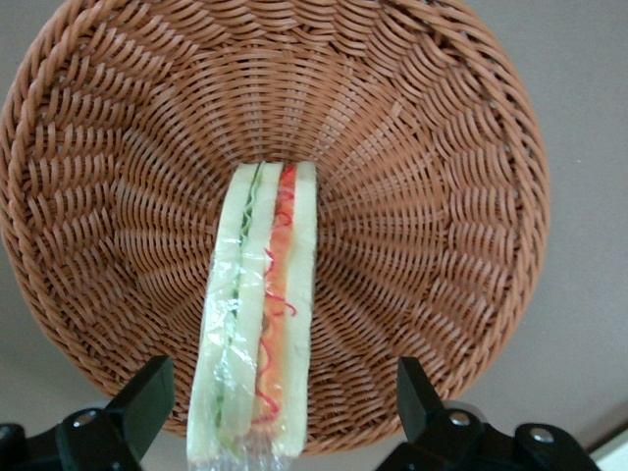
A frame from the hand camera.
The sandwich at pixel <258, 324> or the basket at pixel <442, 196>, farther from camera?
My answer is the basket.
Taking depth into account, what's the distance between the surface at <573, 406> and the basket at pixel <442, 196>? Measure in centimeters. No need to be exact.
20cm
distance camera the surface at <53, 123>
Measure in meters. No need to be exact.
Estimated at 0.20m.
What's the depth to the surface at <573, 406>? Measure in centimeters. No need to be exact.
29cm from the camera.
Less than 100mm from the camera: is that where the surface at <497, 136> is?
no
